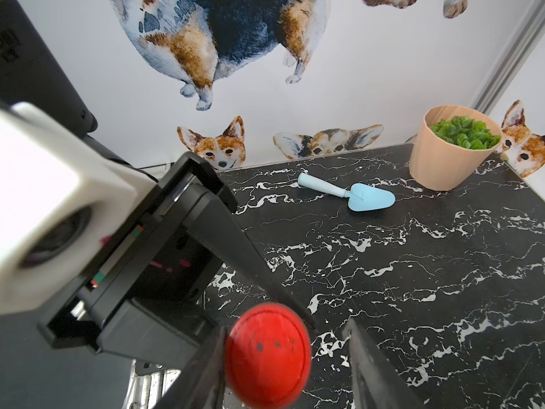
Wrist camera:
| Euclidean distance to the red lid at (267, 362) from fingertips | 0.016 metres |
